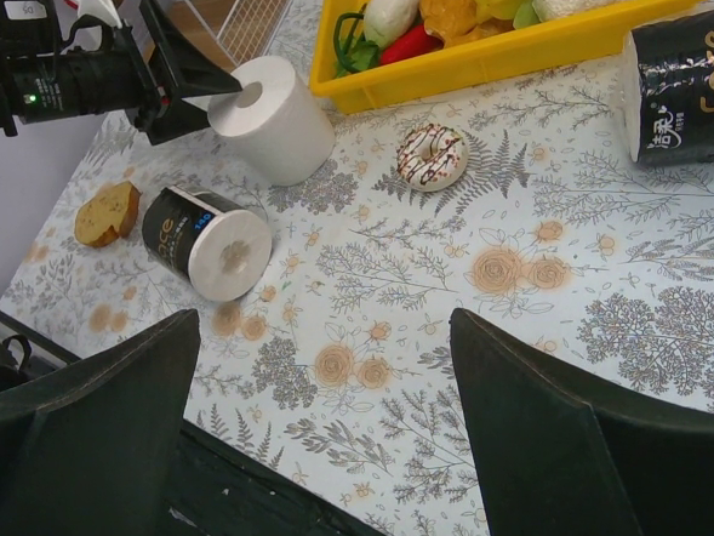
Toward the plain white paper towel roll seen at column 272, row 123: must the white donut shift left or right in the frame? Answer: left
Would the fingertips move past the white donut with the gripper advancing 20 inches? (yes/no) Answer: yes
